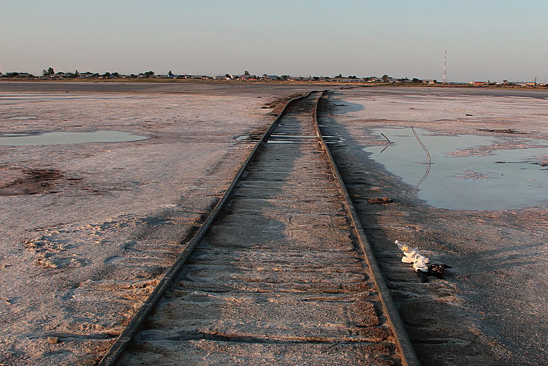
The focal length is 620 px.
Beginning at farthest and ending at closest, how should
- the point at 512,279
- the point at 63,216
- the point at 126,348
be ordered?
1. the point at 63,216
2. the point at 512,279
3. the point at 126,348

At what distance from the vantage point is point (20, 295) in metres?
5.36

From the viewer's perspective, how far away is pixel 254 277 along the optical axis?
563 centimetres

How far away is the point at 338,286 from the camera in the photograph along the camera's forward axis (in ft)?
17.4

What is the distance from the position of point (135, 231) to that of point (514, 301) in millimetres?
4368

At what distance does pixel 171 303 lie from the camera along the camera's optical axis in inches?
194

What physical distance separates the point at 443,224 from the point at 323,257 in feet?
8.39

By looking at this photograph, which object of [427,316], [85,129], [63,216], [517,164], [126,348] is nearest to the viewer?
[126,348]

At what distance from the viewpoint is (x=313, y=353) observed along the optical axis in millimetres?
4029

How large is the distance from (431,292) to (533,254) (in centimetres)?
201

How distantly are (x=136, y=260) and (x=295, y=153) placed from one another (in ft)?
30.1

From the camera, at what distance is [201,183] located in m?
10.9

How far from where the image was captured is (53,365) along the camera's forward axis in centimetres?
402

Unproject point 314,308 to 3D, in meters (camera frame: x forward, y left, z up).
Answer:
(4.80, -0.31, -0.97)

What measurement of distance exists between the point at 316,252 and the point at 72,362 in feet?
9.72

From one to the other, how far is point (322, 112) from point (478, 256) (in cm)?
2676

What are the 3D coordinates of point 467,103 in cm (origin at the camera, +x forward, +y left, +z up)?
(4940, -1561, 639)

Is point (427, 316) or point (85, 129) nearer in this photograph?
point (427, 316)

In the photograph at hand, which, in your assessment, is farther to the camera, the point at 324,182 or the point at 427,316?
the point at 324,182

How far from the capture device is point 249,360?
396cm

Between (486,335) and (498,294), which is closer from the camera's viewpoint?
(486,335)

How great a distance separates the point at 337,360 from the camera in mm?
3920

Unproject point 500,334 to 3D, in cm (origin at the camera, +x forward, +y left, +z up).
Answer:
(447, -166, -111)
